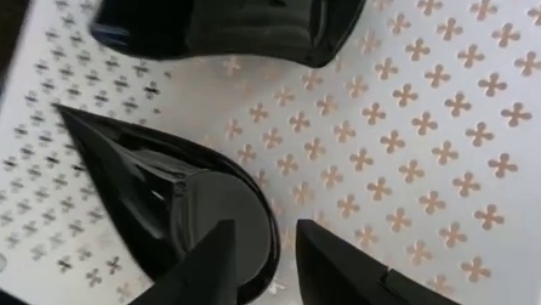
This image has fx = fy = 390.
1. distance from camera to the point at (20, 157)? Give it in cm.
17.3 centimeters.
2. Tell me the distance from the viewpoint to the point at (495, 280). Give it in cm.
About 11.7 centimeters.
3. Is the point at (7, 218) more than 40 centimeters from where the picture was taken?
No.
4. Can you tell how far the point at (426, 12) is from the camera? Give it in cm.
Somewhere near 13.8 centimeters.
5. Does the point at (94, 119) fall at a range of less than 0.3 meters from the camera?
Yes.
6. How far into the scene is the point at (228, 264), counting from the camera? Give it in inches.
Roughly 3.1 inches from the viewpoint.
